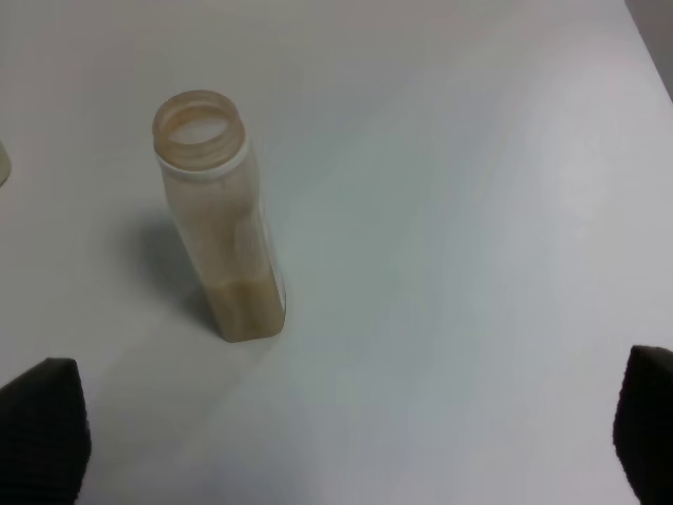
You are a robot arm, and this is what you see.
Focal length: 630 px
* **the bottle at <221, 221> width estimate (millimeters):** 40
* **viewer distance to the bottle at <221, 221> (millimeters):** 285
